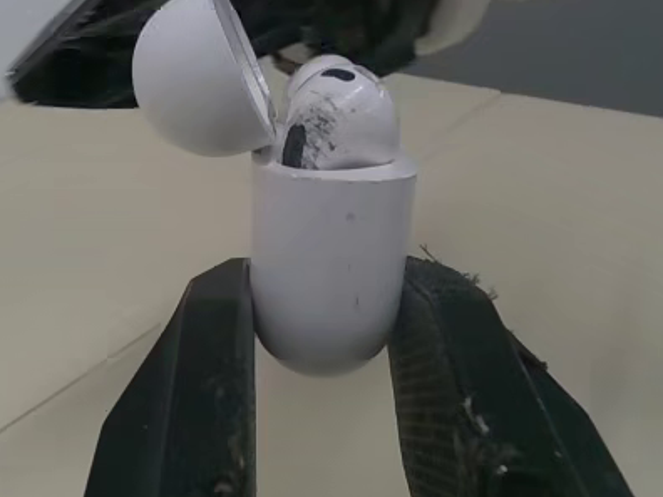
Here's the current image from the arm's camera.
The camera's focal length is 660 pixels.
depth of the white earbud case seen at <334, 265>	8.0 centimeters
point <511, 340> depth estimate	7.3 centimeters
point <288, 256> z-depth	8.1 centimeters
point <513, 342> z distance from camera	7.3 centimeters
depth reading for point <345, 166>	8.0 centimeters
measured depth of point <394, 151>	8.4 centimeters
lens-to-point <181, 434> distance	6.2 centimeters
